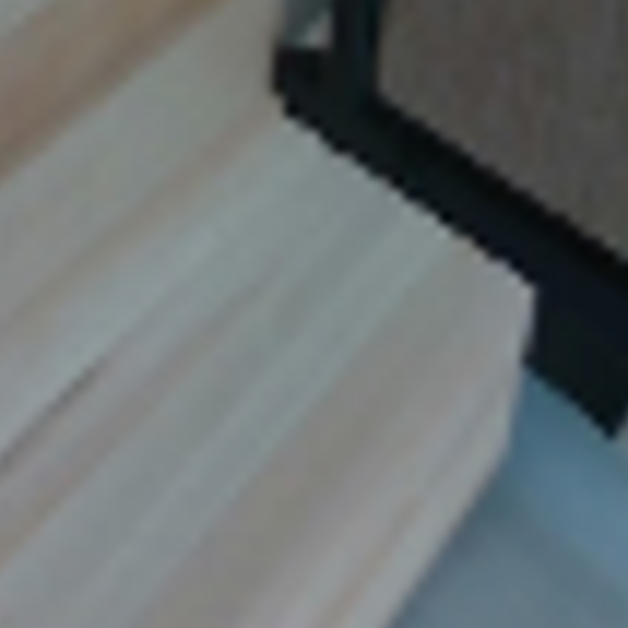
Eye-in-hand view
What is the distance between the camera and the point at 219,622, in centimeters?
About 63.2 cm

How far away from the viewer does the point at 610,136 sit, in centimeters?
About 44.5 cm

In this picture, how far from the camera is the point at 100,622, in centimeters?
About 53.4 cm

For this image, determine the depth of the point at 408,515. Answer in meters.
About 0.809 m

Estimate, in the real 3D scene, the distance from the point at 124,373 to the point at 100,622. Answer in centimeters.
About 8.4 cm

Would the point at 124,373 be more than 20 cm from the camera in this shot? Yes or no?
Yes

